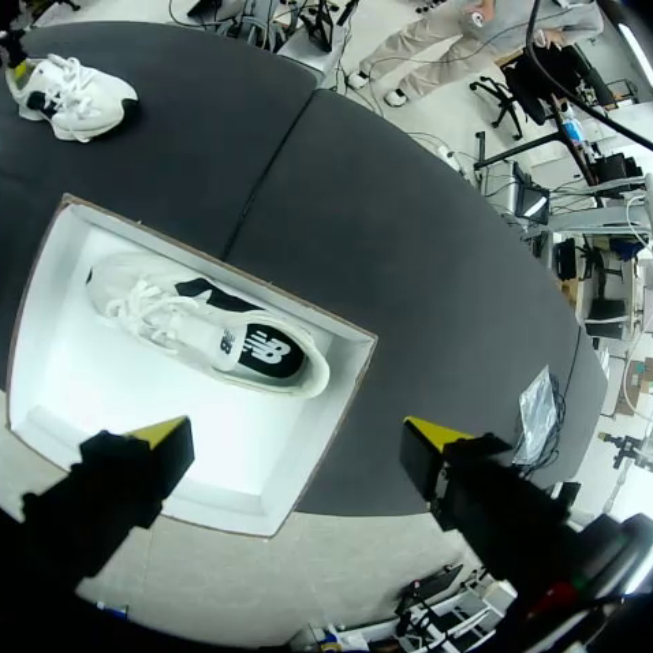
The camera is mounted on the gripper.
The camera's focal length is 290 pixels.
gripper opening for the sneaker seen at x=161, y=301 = 8.3 cm
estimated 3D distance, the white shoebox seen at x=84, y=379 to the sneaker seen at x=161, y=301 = 19.0 cm
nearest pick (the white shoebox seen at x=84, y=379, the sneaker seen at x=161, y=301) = the sneaker
